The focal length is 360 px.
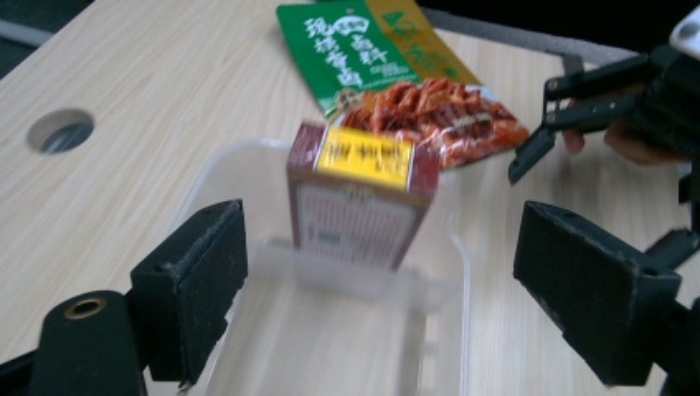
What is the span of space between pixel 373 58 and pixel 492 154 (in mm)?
146

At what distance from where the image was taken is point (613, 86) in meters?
0.23

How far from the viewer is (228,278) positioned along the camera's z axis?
0.08 m

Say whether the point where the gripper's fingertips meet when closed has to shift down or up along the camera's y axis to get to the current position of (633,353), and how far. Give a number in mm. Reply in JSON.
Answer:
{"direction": "down", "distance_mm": 21}

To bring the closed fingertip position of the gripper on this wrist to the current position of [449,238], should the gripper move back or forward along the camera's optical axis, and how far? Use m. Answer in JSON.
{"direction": "forward", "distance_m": 0.096}

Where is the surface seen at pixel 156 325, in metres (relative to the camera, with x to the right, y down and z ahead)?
(-0.035, 0.023, 0.064)

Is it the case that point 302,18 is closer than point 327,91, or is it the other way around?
point 327,91

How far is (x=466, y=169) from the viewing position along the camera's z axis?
300 millimetres

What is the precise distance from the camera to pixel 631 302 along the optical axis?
0.206 feet

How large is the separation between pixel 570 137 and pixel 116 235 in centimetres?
31.9

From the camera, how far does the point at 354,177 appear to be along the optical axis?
0.14 meters

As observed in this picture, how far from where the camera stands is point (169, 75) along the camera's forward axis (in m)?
0.34

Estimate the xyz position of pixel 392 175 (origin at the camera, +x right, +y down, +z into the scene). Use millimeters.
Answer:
(16, -9, 139)

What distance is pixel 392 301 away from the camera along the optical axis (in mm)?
235

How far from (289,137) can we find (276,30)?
0.494 ft

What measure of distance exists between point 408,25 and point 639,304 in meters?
0.39

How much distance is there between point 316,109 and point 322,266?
16.6cm

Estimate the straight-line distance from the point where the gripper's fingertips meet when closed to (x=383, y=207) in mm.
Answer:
37

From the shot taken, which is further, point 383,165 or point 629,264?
point 383,165

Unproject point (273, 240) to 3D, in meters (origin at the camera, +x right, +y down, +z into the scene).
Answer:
(-0.054, 0.029, 0.250)

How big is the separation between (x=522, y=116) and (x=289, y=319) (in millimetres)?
277

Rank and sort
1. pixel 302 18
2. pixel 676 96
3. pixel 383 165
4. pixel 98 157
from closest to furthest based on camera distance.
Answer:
pixel 383 165, pixel 676 96, pixel 98 157, pixel 302 18

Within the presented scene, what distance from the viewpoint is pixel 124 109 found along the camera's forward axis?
31.1cm

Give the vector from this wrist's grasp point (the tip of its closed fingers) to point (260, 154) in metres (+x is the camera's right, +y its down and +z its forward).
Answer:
(-0.057, -0.031, 0.075)

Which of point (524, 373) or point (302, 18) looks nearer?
point (524, 373)

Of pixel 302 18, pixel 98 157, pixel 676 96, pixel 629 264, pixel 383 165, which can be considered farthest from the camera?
pixel 302 18

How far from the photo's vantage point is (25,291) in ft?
0.74
